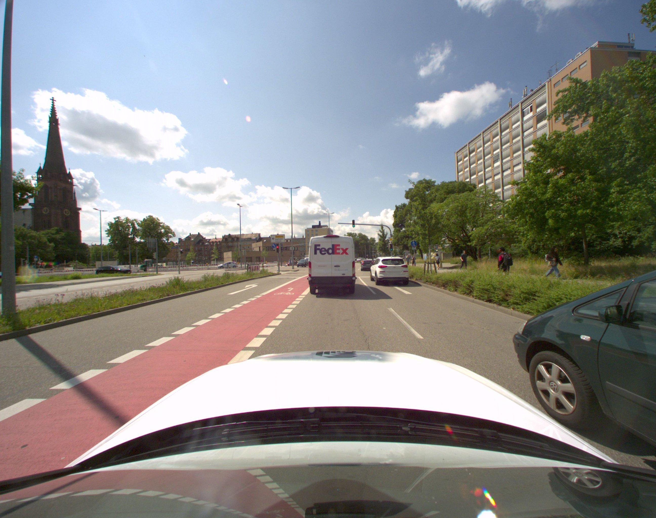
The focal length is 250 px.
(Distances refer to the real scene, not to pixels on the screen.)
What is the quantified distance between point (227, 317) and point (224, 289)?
21.5 ft

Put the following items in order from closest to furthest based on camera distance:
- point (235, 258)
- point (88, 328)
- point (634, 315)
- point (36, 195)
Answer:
point (634, 315) < point (88, 328) < point (36, 195) < point (235, 258)

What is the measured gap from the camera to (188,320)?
6232mm

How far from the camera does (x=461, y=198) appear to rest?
25.1m

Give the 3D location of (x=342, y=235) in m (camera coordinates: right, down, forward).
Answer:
(0.41, -0.92, 10.14)

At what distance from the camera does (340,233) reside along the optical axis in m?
10.2

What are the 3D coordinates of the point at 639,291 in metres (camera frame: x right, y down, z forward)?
(2.14, 0.23, 1.71)

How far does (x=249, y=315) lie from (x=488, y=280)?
749cm

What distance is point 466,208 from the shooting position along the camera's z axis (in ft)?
81.4

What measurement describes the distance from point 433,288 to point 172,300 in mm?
11209

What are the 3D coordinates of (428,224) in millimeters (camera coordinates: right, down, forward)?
(5799, -1941, 14794)

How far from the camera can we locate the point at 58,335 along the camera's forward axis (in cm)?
504

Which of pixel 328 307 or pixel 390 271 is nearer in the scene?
pixel 328 307

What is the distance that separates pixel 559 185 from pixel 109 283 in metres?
29.8

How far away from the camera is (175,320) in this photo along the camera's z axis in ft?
20.5

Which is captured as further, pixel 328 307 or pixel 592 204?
pixel 592 204

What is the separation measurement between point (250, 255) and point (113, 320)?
2729 inches

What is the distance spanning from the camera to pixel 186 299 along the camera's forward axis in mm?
9470

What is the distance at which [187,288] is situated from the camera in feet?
38.8

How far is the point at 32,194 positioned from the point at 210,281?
19.3 meters

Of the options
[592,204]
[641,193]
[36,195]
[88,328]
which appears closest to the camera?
[88,328]

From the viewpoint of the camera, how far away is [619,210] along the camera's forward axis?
11.1 meters
